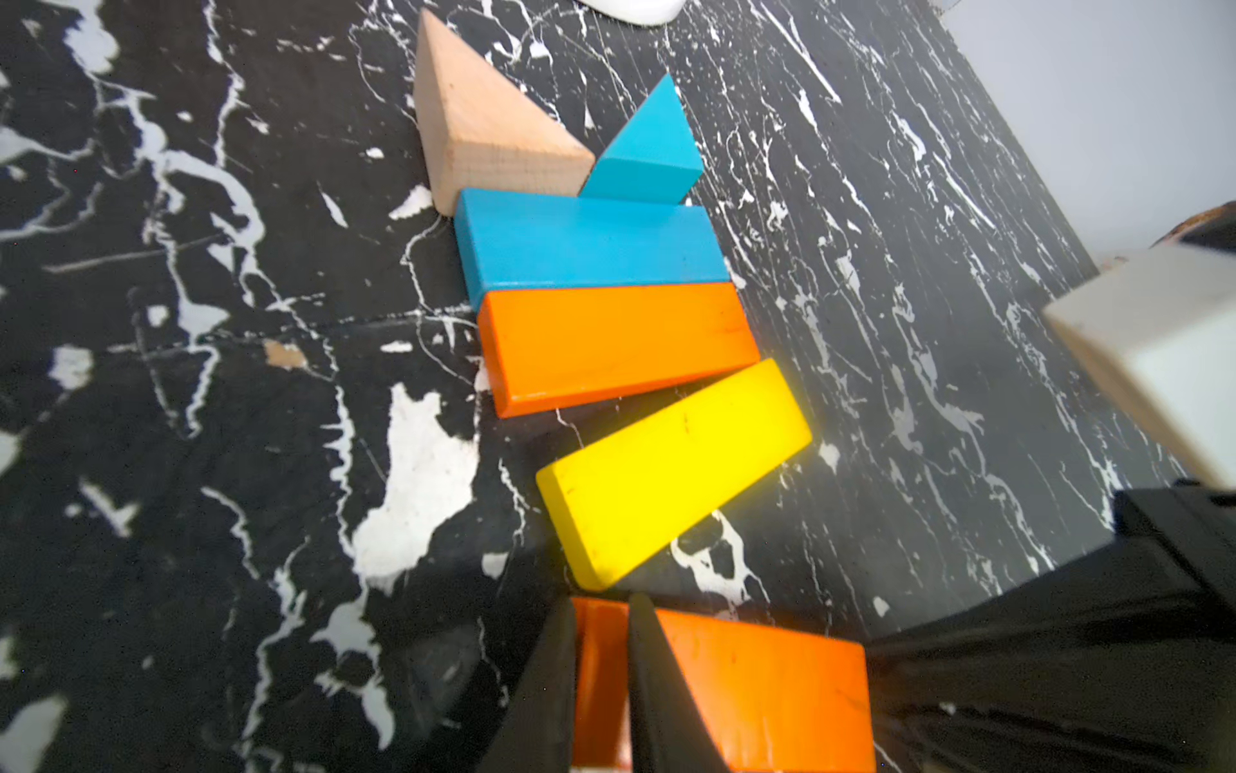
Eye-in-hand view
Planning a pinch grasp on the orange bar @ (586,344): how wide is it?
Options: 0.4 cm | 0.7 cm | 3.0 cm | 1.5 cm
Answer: 3.0 cm
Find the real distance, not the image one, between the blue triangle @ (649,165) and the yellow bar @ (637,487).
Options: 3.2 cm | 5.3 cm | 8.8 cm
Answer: 8.8 cm
